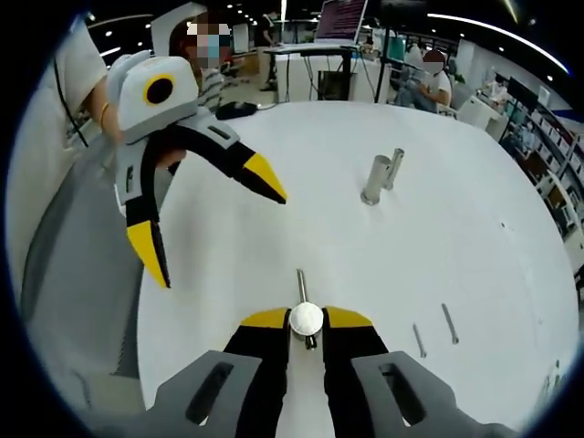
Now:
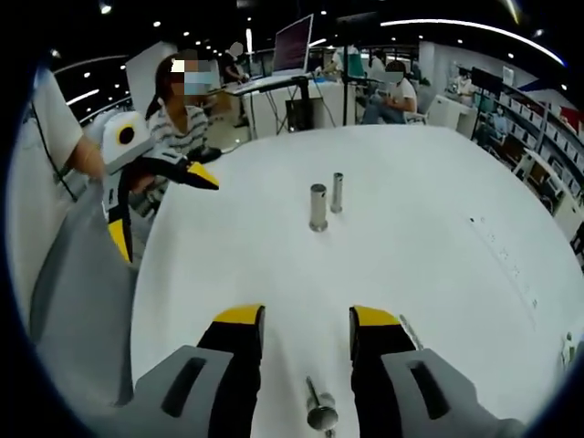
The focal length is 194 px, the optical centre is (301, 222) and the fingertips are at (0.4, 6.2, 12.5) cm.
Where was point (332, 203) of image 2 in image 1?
[385, 179]
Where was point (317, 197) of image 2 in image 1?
[380, 169]
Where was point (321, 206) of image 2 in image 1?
[380, 179]
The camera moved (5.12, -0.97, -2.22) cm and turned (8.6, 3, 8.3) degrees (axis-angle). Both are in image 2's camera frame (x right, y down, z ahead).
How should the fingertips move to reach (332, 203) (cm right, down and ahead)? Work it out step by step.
Same point in image 1: (385, 179)
Lens distortion: too large to triangulate
Depth by eye ≈ 28.5 cm
Right of the camera = (x − centre x) × depth / focal length = (332 − 301) × 28.5 / 194 = 4.6 cm
Down from the camera = (y − centre y) × depth / focal length = (203 − 222) × 28.5 / 194 = -2.8 cm
From the fingertips = (right, down, depth) − fingertips = (4.6, -2.8, 28.5) − (0.4, 6.2, 12.5) = (4.2, -9.0, 16.0) cm
Between the fingers? no
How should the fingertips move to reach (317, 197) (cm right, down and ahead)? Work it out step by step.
Same point in image 1: (380, 169)
Lens distortion: too large to triangulate
Depth by eye ≈ 22.9 cm
Right of the camera = (x − centre x) × depth / focal length = (317 − 301) × 22.9 / 194 = 1.9 cm
Down from the camera = (y − centre y) × depth / focal length = (197 − 222) × 22.9 / 194 = -3.0 cm
From the fingertips = (right, down, depth) − fingertips = (1.9, -3.0, 22.9) − (0.4, 6.2, 12.5) = (1.5, -9.2, 10.4) cm
Between the fingers? no
